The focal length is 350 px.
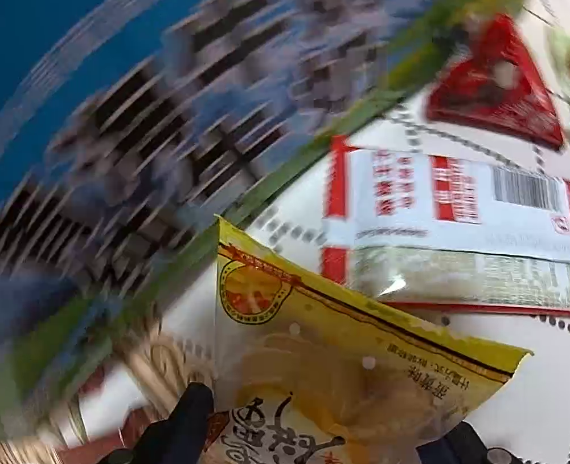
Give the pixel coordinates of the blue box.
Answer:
(49,147)

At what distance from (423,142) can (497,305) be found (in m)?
0.08

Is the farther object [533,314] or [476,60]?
[476,60]

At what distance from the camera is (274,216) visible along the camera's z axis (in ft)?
0.54

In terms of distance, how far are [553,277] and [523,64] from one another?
11.9 centimetres

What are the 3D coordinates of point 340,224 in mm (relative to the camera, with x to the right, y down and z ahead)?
(23, -3, 147)

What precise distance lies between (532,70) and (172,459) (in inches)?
9.35

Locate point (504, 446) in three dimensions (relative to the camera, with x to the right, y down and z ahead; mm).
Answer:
(96, 89, 109)

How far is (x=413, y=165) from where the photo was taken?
0.486 ft

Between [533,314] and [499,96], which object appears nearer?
[533,314]

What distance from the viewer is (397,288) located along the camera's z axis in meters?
0.13

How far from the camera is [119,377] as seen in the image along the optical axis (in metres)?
0.16

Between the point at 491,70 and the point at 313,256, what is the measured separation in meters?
0.14

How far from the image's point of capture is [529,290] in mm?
121

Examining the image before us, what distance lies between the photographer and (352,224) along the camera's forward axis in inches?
5.72

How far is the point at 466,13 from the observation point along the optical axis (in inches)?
5.92

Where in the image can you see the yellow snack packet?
(328, 409)

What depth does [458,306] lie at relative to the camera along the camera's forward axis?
0.13 m
